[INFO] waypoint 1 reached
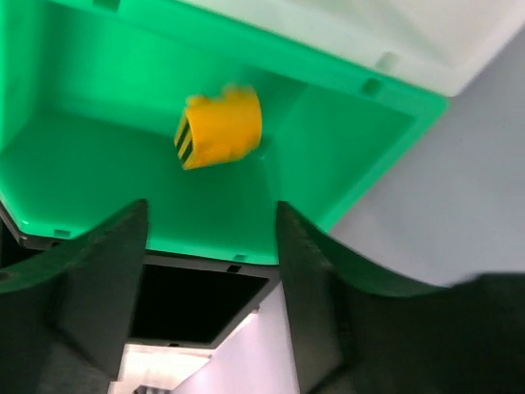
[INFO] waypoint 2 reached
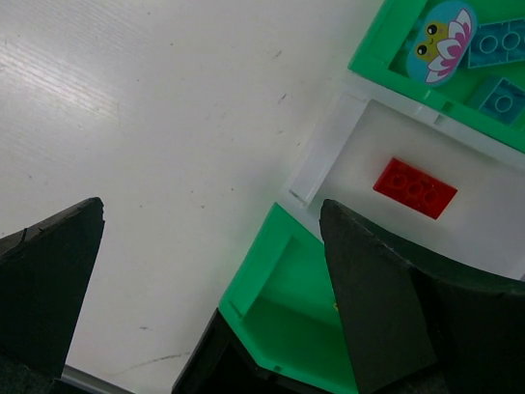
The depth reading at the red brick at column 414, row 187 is 31.9 centimetres.
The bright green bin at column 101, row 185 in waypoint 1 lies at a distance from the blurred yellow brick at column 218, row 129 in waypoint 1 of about 6.6 centimetres.
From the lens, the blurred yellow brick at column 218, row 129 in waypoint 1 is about 20.0 centimetres away.
